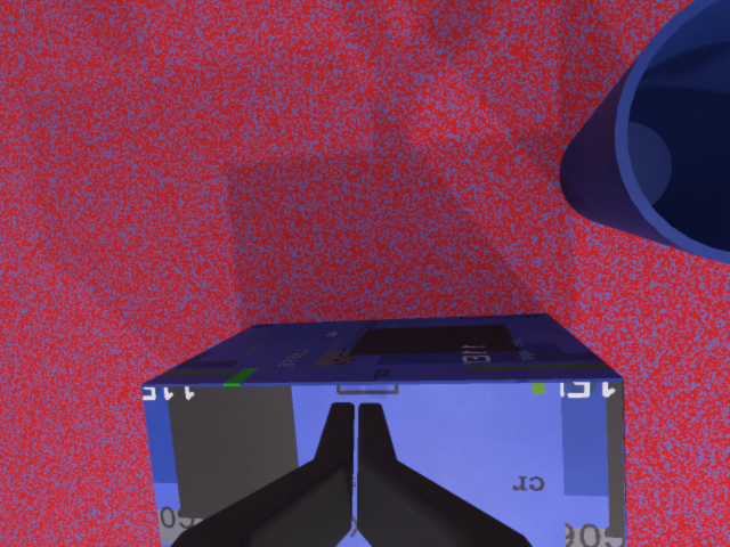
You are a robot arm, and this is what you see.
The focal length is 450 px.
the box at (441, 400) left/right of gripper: Right.
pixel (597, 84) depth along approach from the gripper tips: 94 mm.
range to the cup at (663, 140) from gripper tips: 188 mm.
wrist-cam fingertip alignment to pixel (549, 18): Right 89 mm, up 153 mm.
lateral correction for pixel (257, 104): Left.
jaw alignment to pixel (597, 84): Right 111 mm, up 122 mm.
